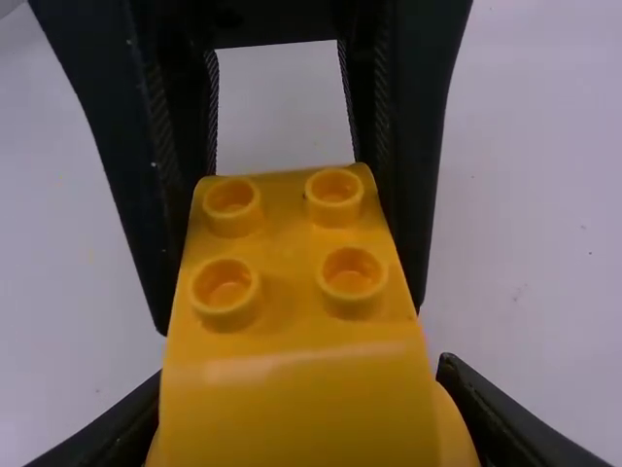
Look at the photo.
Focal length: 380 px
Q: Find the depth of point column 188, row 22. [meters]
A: about 0.092 meters
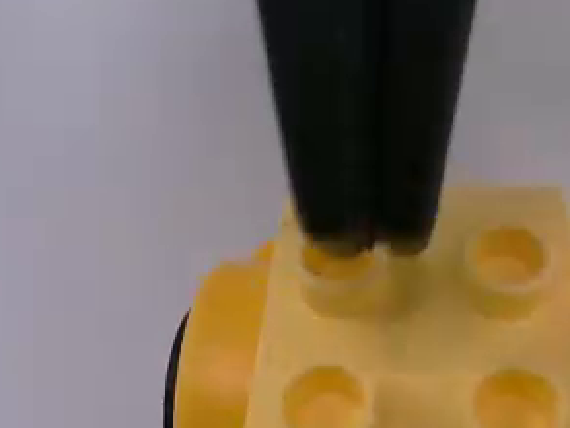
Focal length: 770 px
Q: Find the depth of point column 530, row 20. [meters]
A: about 0.165 meters
